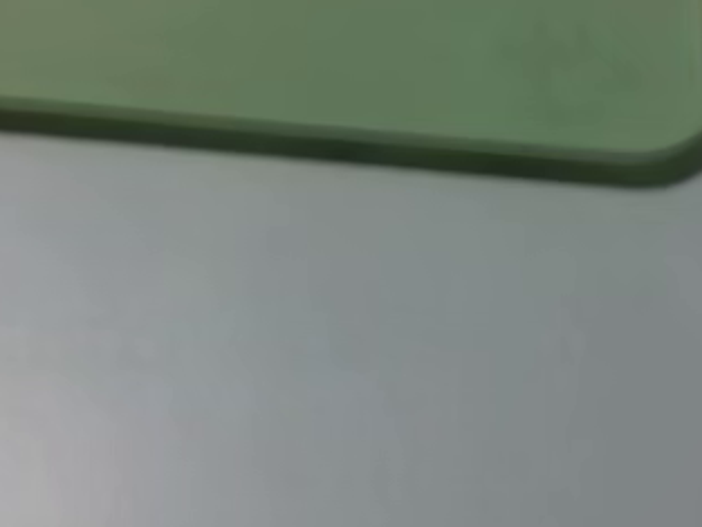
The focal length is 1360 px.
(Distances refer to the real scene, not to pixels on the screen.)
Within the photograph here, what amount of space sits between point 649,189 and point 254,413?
0.135 metres

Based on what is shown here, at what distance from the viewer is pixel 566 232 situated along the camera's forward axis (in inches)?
15.63

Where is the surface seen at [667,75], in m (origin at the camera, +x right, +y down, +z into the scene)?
(0.099, -0.059, 0.420)

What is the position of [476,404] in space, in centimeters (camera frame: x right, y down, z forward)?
(3.4, 3.9, 37.3)

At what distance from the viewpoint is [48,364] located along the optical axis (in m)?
0.377

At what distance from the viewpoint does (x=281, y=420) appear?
37.0cm

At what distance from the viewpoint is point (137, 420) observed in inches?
14.57

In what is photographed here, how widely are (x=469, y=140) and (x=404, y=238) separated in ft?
0.117

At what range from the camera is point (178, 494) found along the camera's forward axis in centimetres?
36.1

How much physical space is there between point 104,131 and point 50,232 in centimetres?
3.6

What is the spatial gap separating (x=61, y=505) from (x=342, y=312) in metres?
0.090

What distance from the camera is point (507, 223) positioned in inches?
15.68

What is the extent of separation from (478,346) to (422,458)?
0.120 feet

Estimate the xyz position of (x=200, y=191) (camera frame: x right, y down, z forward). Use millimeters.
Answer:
(-44, -21, 402)

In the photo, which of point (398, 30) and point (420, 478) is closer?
point (420, 478)

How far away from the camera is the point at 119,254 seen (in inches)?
15.44

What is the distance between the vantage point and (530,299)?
0.387m

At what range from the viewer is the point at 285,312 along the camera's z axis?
1.262 ft

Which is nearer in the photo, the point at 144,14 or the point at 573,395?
the point at 573,395

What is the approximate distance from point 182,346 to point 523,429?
0.096 meters

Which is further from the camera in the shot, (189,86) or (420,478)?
(189,86)
